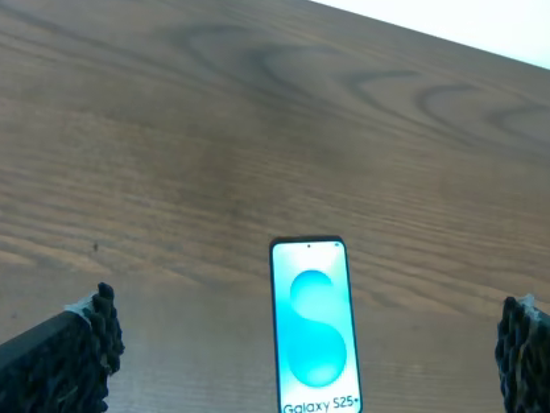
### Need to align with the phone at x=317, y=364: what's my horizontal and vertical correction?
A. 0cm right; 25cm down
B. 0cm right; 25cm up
A. 0cm right; 25cm down

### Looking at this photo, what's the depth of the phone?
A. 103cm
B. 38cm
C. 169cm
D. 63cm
B. 38cm

